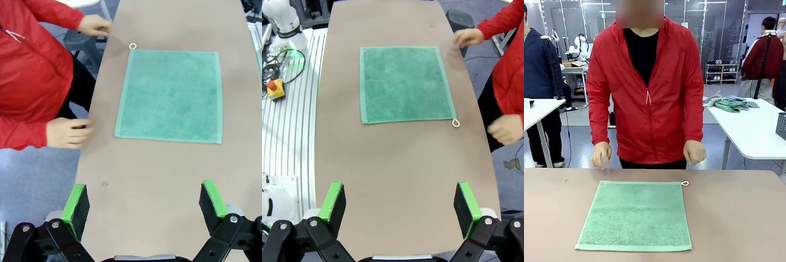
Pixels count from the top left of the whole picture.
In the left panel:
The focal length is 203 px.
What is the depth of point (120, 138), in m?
0.638
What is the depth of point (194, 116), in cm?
62.5
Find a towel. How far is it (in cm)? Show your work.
Pixel: (173, 95)
Endpoints: (120, 93), (222, 98)
Apparent span = sqrt((222 - 120)^2 + (98 - 93)^2) = 102 px
Physical span ≈ 34.4 cm
Depth = focal length * physical span / apparent span = 203 * 34.4 / 102 = 68.5 cm
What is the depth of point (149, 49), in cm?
73.0
